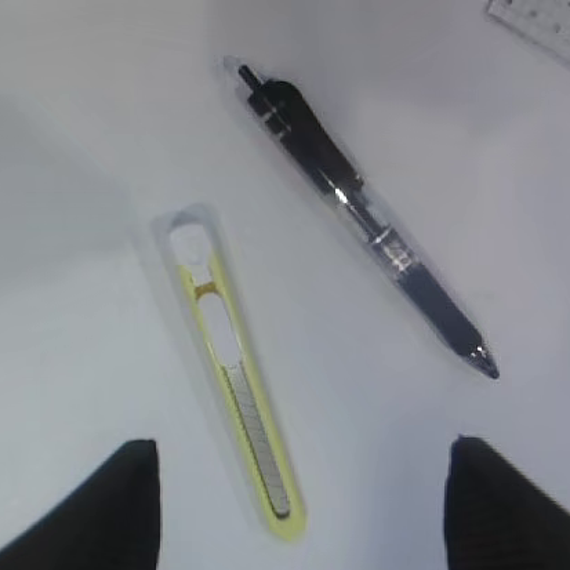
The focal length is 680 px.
Question: Fingertips: closer than 300 mm to the black pen seen at column 278, row 102? Return a boolean.
Answer: True

